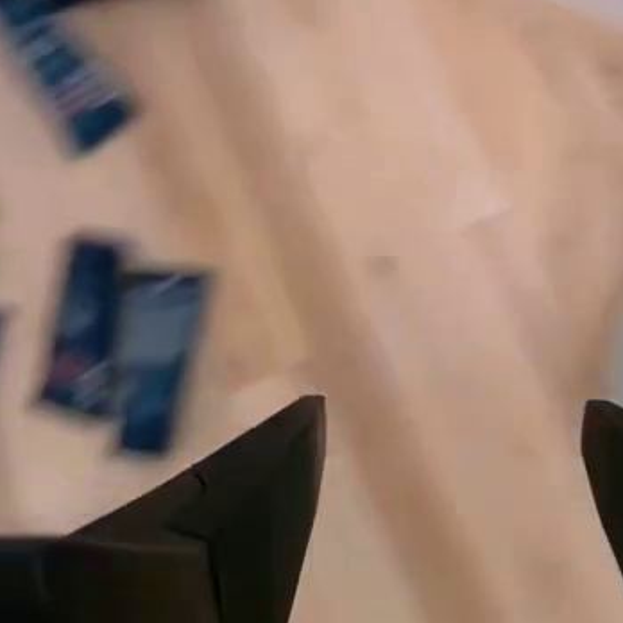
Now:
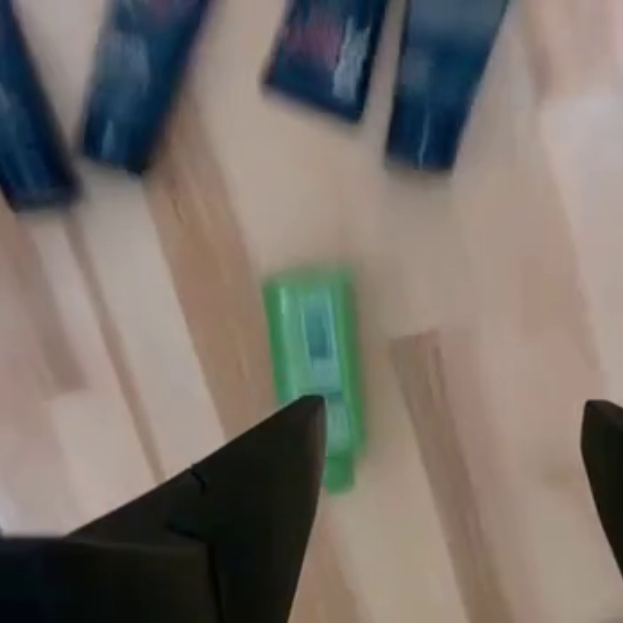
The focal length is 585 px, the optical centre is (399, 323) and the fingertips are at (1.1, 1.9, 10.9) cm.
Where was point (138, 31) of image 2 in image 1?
out of view
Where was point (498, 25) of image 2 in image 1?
[186, 348]
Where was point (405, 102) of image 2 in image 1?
[130, 407]
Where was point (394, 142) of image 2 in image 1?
[126, 433]
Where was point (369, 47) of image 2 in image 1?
[105, 373]
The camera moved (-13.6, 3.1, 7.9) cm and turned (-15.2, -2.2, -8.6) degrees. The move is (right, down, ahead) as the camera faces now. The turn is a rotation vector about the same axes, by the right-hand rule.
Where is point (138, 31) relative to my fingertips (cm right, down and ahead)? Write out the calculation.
Match in image 1: out of view, so can't triangulate
Depth by eye: about 23.6 cm
Right of the camera = (x - centre x) * depth / focal length = (138 - 399) * 23.6 / 585 = -10.5 cm
Down from the camera = (y - centre y) * depth / focal length = (31 - 323) * 23.6 / 585 = -11.8 cm
Offset = (right, down, depth) - fingertips = (-10.5, -11.8, 23.6) - (1.1, 1.9, 10.9) = (-11.6, -13.7, 12.7) cm
Would the fingertips close on that exact spot? no
